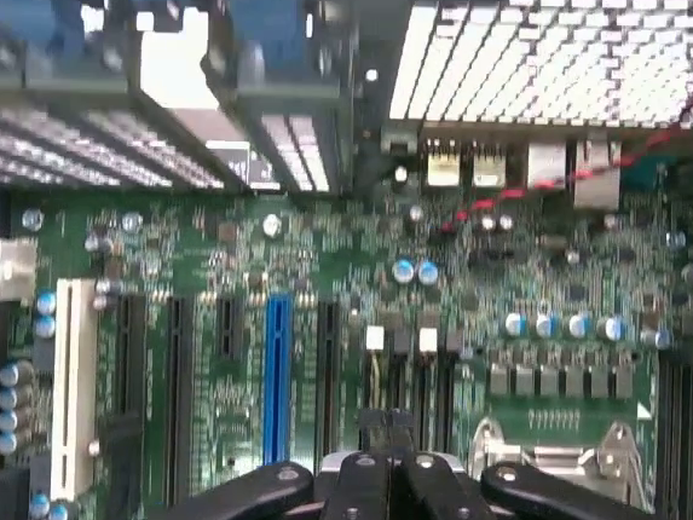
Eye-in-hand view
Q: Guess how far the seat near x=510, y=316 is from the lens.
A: I can't find the seat in this picture.
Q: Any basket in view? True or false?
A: False
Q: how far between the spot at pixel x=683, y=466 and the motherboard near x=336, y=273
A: About 167 millimeters, straight-line.
